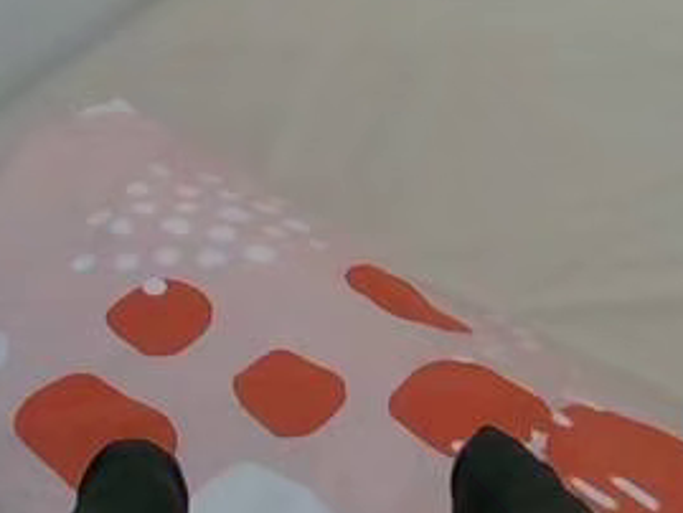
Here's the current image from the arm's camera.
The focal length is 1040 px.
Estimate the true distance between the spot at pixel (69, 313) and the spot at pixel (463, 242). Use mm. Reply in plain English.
The estimated distance from the spot at pixel (463, 242) to the spot at pixel (69, 313) is 270 mm.

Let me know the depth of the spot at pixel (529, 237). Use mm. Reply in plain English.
The estimated depth of the spot at pixel (529, 237) from the camera is 620 mm.

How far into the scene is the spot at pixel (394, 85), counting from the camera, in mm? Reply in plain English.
The spot at pixel (394, 85) lies at roughly 755 mm from the camera.

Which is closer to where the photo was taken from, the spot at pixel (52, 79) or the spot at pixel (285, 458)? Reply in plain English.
Of the spot at pixel (52, 79) and the spot at pixel (285, 458), the lower depth value goes to the spot at pixel (285, 458).

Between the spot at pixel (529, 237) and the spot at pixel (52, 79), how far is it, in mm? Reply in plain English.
Measured point to point, the spot at pixel (52, 79) and the spot at pixel (529, 237) are 454 mm apart.

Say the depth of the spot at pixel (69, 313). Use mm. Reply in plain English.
The spot at pixel (69, 313) has a depth from the camera of 438 mm.

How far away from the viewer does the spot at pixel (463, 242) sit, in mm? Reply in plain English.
From the viewpoint of this photo, the spot at pixel (463, 242) is 629 mm away.

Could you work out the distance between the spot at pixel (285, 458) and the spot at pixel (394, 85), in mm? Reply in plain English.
The spot at pixel (285, 458) and the spot at pixel (394, 85) sit about 438 mm from each other.

